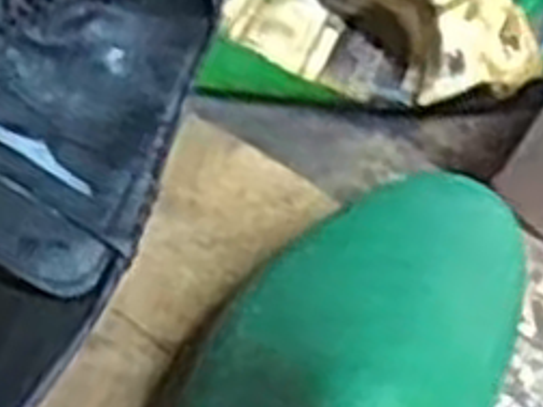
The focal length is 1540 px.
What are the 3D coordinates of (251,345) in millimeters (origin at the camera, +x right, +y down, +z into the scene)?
(-7, 45, 486)

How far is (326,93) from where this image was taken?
58.8 centimetres

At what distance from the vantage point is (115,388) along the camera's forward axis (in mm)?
523

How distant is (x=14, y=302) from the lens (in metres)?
0.520

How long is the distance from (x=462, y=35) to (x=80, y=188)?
151 mm

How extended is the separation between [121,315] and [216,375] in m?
0.064

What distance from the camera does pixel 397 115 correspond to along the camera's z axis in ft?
1.973

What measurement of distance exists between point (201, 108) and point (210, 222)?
0.054 metres

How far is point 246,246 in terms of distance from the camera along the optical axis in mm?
565

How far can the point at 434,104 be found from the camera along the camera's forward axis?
58.8cm

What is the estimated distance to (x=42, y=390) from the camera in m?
0.503

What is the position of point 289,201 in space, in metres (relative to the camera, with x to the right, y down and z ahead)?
(0.007, -0.001, 0.577)

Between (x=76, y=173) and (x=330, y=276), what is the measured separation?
103 mm

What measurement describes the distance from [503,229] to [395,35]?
0.091 metres

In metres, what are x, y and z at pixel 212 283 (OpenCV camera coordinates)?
(-0.021, 0.029, 0.555)

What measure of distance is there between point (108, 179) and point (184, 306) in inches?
2.07

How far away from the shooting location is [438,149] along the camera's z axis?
0.601m

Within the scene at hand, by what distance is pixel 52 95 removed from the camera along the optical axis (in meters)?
0.554
